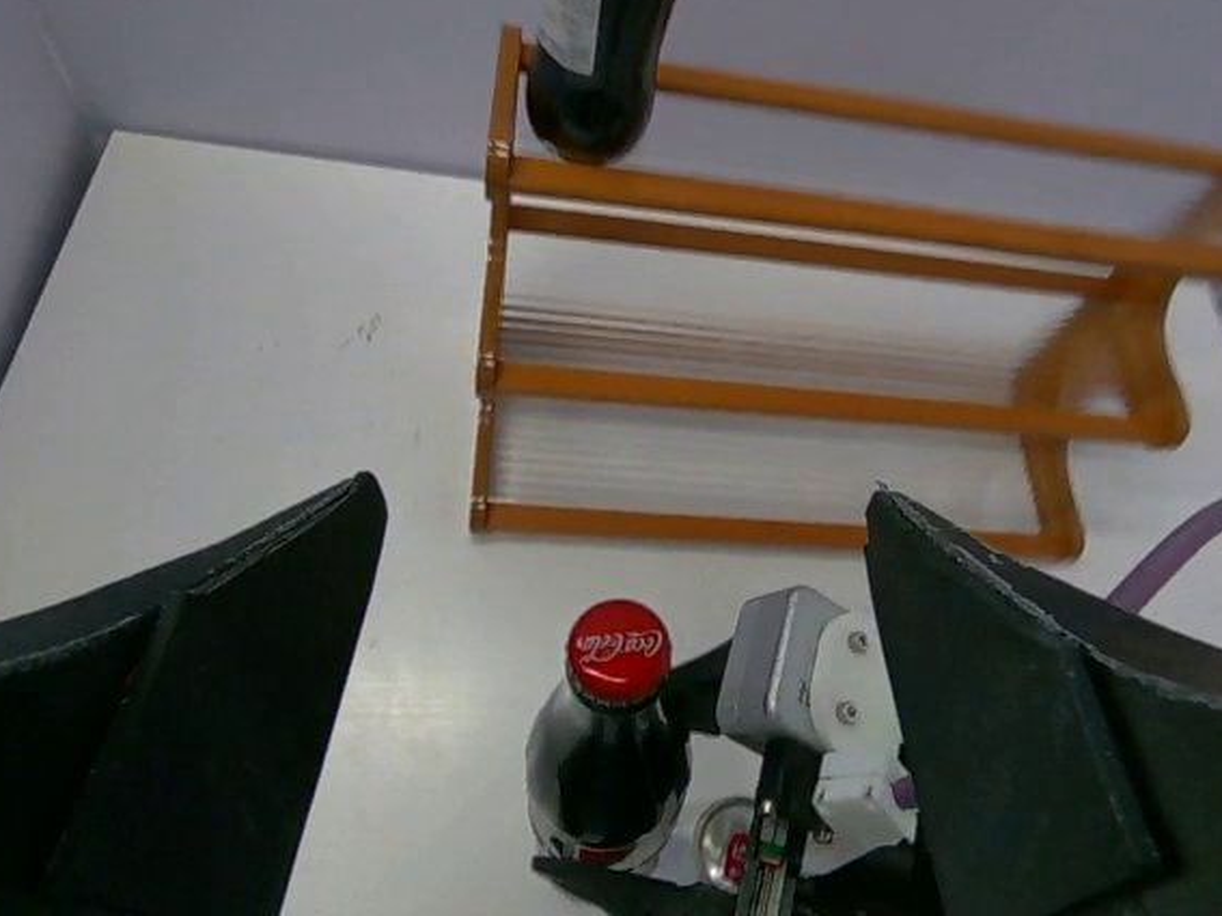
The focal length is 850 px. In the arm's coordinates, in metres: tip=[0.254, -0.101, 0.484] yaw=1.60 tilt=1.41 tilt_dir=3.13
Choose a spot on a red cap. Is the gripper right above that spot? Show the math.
Red cap: at (615, 658)
Where the gripper would land: (484, 780)
Gap right in the picture: about 0.014 m
Gap up in the picture: about -0.009 m, after correcting for the viewing angle (in raw pixels, the point is above the landing spot)
Picture right, in the arm's axes = (cos(yaw), sin(yaw)) = (cos(1.60), sin(1.60)) = (-0.029, 1.000)
Picture up, in the arm's axes = (-sin(yaw), cos(yaw)) = (-1.000, -0.029)
Move = gap right * picture right + gap up * picture up = 0.014 * (-0.029, 1.000) + (-0.009) * (-1.000, -0.029) = (0.009, 0.014) m
Goal = tip + move = (0.254, -0.101) + (0.009, 0.014) = (0.263, -0.087) m
Length of the move = sqrt(0.009^2 + 0.014^2) = 0.017 m
Lined up (within 0.02 m)? 0.017 < 0.02, so yes
